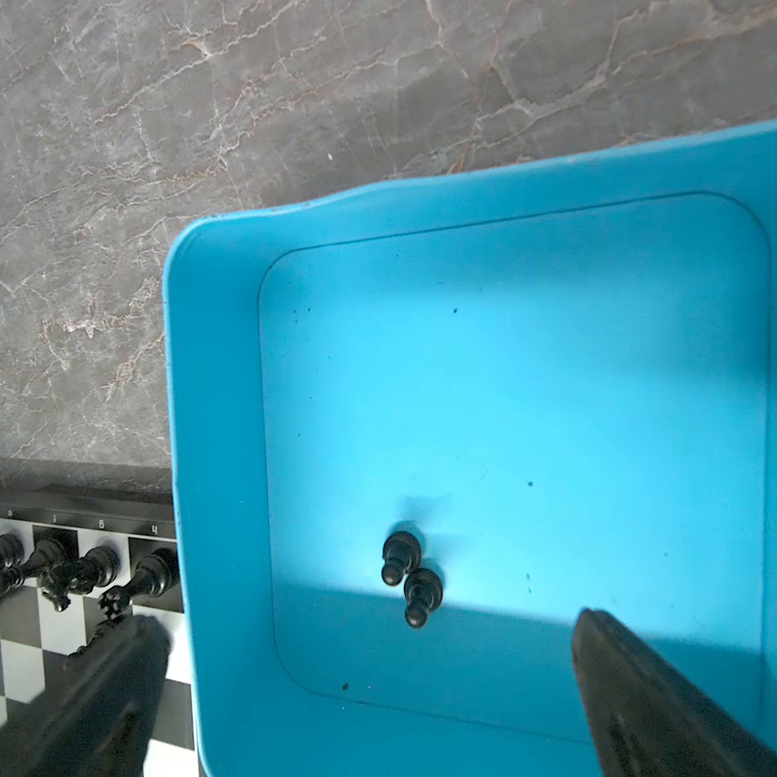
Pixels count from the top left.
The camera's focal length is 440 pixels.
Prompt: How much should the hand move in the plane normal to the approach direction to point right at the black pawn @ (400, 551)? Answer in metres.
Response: 0.014 m right / 0.043 m down

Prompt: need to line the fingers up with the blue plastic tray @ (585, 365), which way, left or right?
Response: right

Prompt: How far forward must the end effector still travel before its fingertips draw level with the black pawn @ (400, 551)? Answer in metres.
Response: 0.063 m

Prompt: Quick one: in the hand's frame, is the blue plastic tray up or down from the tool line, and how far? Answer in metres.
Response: 0.024 m up

